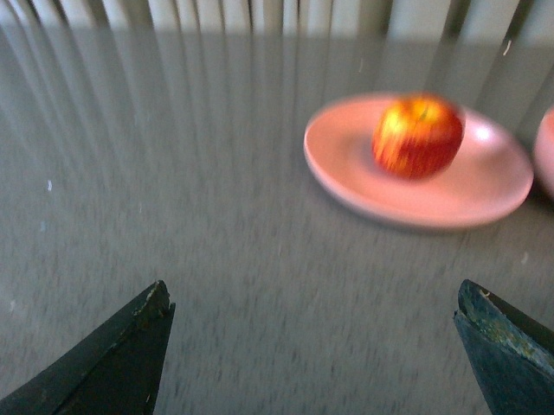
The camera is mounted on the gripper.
Direction to move the apple at column 418, row 134 so it's aligned with the gripper (right/left, image frame)?
(A) right (B) left
B
Tell me: right or left, which direction moves the gripper away from the plate at column 487, row 181?
(A) left (B) right
A
